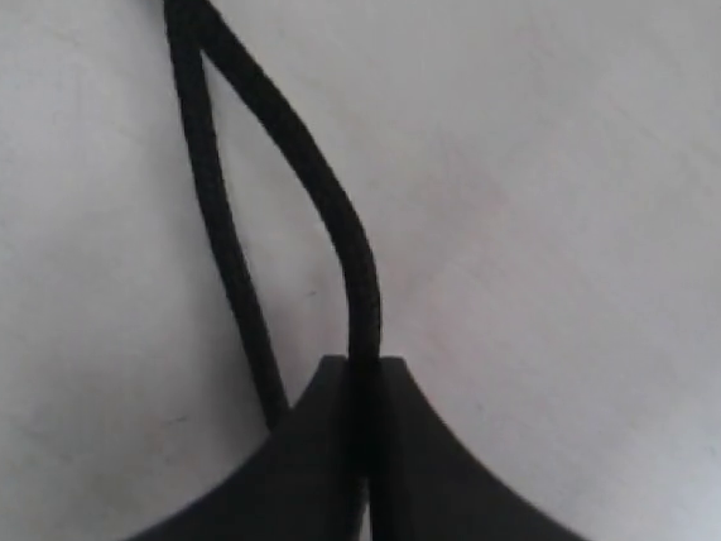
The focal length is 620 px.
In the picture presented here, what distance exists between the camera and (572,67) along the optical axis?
16.6cm

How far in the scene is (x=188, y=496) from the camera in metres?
0.141

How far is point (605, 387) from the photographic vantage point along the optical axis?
0.178 metres

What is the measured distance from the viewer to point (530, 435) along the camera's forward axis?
171mm

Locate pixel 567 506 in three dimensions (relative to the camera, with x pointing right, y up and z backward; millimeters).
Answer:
(57, -65, -177)

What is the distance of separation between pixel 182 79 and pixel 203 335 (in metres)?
0.056

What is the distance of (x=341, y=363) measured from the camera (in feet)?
0.376

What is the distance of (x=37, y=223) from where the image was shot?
0.125 m

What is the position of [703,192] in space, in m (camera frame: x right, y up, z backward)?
(0.100, 0.023, -0.185)

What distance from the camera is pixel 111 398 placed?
0.436 feet

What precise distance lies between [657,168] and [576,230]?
32 mm

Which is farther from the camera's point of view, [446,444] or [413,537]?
[446,444]

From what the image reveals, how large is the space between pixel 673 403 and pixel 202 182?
0.486ft

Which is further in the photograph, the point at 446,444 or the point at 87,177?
the point at 87,177

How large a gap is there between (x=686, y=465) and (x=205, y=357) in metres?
0.146

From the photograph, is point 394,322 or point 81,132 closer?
point 81,132

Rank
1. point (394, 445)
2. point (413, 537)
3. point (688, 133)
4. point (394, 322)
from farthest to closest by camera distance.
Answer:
1. point (688, 133)
2. point (394, 322)
3. point (394, 445)
4. point (413, 537)

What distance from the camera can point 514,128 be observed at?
0.162 metres

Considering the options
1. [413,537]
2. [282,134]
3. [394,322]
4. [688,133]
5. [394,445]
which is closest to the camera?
[413,537]

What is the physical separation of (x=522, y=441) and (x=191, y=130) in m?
0.116

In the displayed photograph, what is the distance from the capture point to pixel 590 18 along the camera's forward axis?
0.167 m

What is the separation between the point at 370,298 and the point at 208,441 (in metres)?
0.052

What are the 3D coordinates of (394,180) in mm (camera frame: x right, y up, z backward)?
(8, 22, -151)
